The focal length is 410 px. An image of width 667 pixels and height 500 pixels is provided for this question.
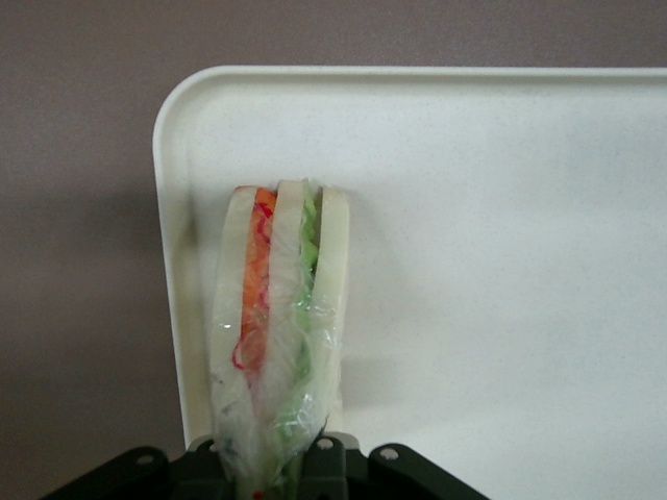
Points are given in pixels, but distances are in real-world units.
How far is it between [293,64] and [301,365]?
12.9 cm

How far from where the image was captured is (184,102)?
0.172 metres

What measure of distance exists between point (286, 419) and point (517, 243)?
0.461 feet

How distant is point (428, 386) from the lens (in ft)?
0.691

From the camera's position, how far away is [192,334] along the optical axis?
198mm

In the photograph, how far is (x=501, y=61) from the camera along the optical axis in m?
0.178

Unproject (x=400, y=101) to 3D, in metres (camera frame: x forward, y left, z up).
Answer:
(0.180, -0.029, 0.069)

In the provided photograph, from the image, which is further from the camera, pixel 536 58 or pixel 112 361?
pixel 112 361

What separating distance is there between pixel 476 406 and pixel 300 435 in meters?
0.135

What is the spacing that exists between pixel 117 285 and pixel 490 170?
18.8 cm

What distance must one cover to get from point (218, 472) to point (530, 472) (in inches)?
7.74

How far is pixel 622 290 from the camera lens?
0.663ft

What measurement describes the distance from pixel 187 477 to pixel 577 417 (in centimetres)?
20.8

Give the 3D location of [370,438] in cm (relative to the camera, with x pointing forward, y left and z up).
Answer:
(21.6, -1.8, -9.8)

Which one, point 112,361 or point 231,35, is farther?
point 112,361

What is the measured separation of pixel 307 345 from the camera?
128 millimetres

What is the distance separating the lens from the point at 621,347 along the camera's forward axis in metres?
0.209

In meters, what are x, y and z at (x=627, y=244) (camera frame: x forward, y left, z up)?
(0.197, -0.143, 0.005)

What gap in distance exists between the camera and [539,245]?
0.643 ft

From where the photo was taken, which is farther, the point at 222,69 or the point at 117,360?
the point at 117,360

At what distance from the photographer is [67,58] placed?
174 millimetres
